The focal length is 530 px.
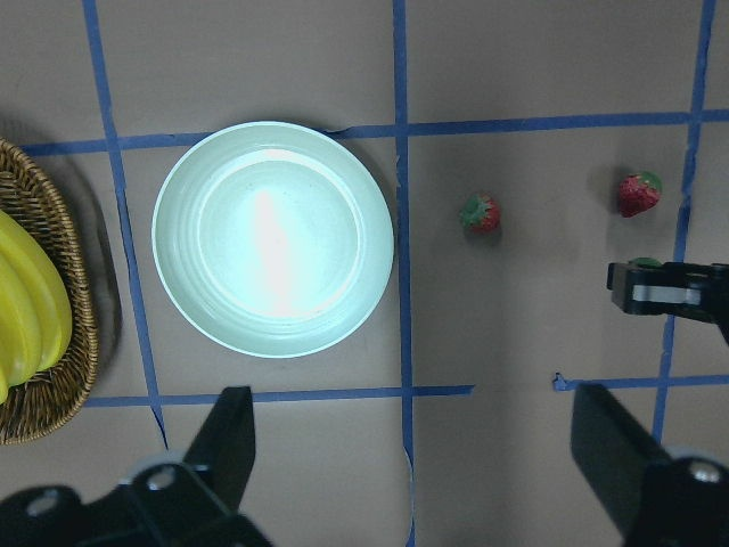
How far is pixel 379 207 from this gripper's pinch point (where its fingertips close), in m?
0.287

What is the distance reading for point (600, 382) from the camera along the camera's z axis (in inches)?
19.65

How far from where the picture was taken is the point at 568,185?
0.446 metres

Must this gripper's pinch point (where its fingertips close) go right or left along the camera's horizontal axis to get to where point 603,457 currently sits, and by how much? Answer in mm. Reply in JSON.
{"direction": "right", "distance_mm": 42}

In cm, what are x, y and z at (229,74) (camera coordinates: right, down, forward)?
(-11.4, -15.5, 42.2)

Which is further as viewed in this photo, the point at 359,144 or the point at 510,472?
the point at 510,472

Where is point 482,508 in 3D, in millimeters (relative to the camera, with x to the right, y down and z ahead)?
(110, 241, 539)

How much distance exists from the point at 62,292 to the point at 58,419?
0.119m

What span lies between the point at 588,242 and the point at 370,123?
212 mm

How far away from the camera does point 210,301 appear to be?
1.519ft

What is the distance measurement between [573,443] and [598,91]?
1.185 ft

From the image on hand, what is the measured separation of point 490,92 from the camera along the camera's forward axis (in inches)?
16.75

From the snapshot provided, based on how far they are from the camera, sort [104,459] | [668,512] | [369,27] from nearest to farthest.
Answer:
[668,512] < [369,27] < [104,459]

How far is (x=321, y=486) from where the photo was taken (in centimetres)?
53.1

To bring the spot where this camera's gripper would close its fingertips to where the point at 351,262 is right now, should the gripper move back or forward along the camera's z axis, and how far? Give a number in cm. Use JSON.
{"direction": "forward", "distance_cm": 29.7}

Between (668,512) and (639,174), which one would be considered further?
(639,174)

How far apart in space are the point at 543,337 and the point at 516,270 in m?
0.071

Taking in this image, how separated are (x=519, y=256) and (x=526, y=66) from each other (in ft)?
0.510

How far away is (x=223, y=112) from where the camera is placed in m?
0.430

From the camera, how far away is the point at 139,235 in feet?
1.507

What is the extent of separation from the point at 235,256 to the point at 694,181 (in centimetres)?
39.2

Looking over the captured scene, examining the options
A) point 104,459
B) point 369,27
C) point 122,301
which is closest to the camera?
point 369,27

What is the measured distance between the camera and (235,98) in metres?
0.427

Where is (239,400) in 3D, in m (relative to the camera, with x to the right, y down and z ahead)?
(-0.033, 0.032, 0.134)

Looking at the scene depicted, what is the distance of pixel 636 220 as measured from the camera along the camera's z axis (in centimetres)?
45.5

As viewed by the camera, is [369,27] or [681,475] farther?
[369,27]

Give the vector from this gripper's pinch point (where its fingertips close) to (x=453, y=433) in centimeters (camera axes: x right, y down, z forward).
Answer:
(6.6, 11.8, 35.5)
